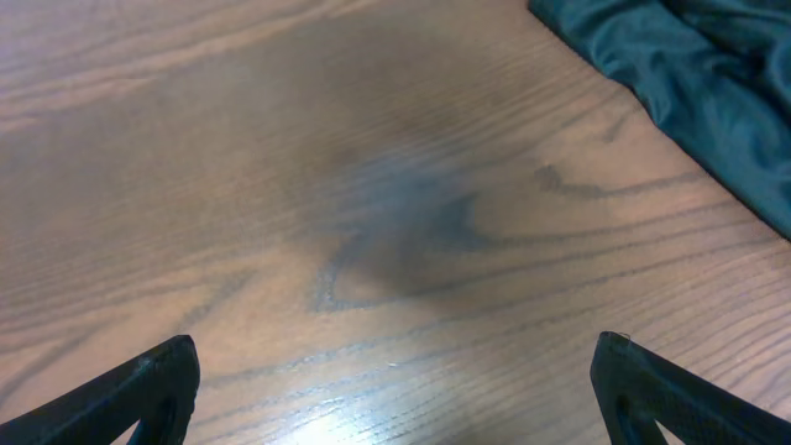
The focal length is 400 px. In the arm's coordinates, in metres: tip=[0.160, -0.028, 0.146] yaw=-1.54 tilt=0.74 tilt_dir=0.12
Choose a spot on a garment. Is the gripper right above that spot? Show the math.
Garment: pixel (696, 51)
Spot straight below the gripper: (414, 357)
Gap right in the image ≈ 0.188 m
Gap up in the image ≈ 0.190 m
Image right, in the arm's axes = (cos(yaw), sin(yaw)) = (cos(-1.54), sin(-1.54)) = (0.031, -1.000)
Image up, in the arm's axes = (-sin(yaw), cos(yaw)) = (1.000, 0.031)
Move = gap right × image right + gap up × image up = 0.188 × (0.031, -1.000) + 0.190 × (1.000, 0.031) = (0.196, -0.182) m
Target = tip + move = (0.160, -0.028) + (0.196, -0.182) = (0.356, -0.210) m
Length of the move = √(0.196² + (-0.182)²) = 0.267 m
Lined up (within 0.02 m)? 0.267 ≥ 0.02, so no
